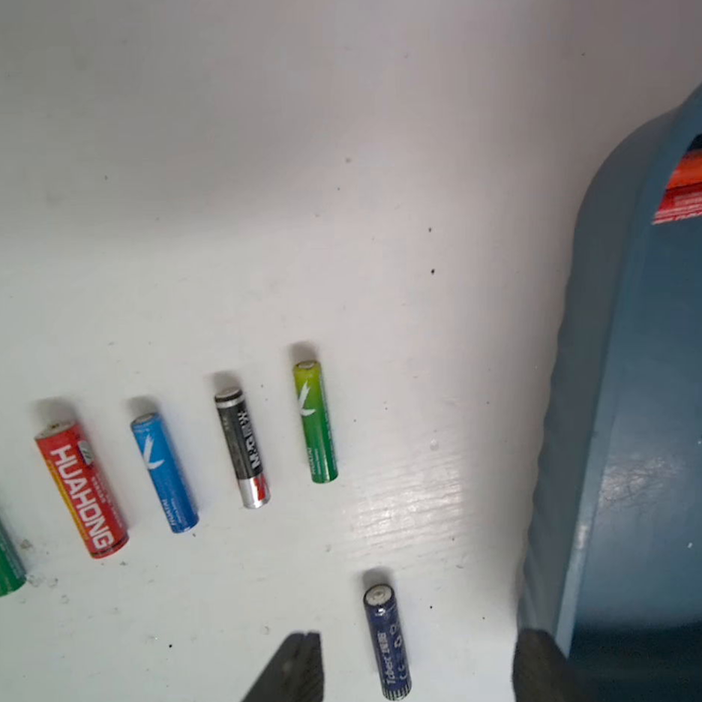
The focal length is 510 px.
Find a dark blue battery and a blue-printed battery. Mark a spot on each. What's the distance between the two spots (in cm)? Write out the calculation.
Dark blue battery: at (388, 640), depth ≈ 20.9 cm
Blue-printed battery: at (148, 427), depth ≈ 17.8 cm
Offset in the image plane ≈ 11.9 cm
Depth offset = 20.9 - 17.8 = 3.1 cm
Straight-line distance = sqrt(offset in the image plane^2 + depth offset^2) = sqrt(11.9^2 + 3.1^2) = 12.3 cm
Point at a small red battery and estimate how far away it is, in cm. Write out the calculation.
Position in the image: (63, 443)
Edges: (54, 424), (114, 551)
Span in pixels = sqrt((114 - 54)^2 + (551 - 424)^2) = 140 px
Physical span ≈ 4.9 cm
Distance from the camera = focal length * physical span / span in pixels = 510 * 4.9 / 140 = 17.9 cm
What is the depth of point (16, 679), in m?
0.211
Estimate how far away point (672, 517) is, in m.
0.219
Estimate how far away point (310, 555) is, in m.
0.209
